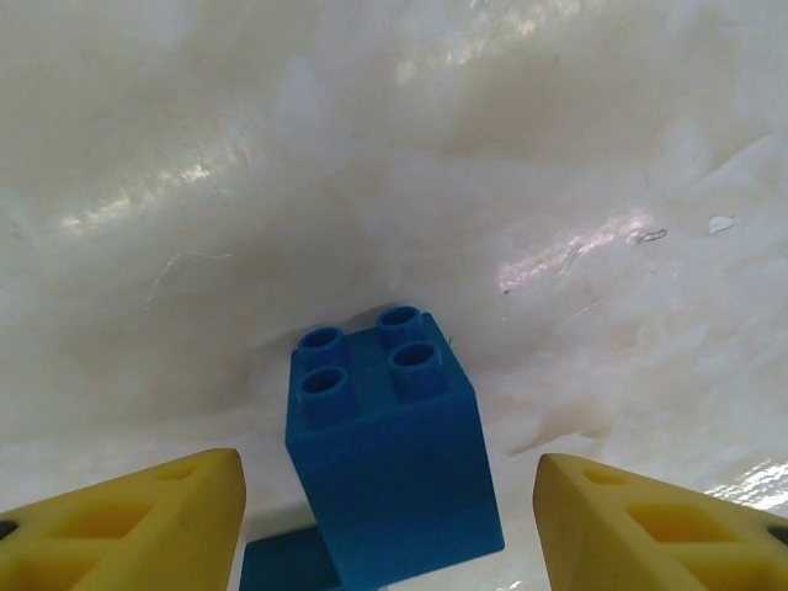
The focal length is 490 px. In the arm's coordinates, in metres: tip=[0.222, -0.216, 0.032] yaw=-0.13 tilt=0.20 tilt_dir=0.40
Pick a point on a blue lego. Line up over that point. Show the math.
Blue lego: pixel (392, 450)
Spot straight below the gripper: (389, 476)
Gap right in the picture ≈ -0.002 m
Gap up in the picture ≈ 0.015 m
Picture right, in the arm's axes = (cos(yaw), sin(yaw)) = (cos(-0.13), sin(-0.13)) = (0.992, -0.130)
Picture up, in the arm's axes = (-sin(yaw), cos(yaw)) = (0.130, 0.992)
Move = gap right × picture right + gap up × picture up = -0.002 × (0.992, -0.130) + 0.015 × (0.130, 0.992) = (0.000, 0.015) m
Goal = tip + move = (0.222, -0.216) + (0.000, 0.015) = (0.222, -0.201) m
Distance to move = √(0.000² + 0.015²) = 0.015 m
Already lined up (within 0.02 m)? 0.015 < 0.02, so yes
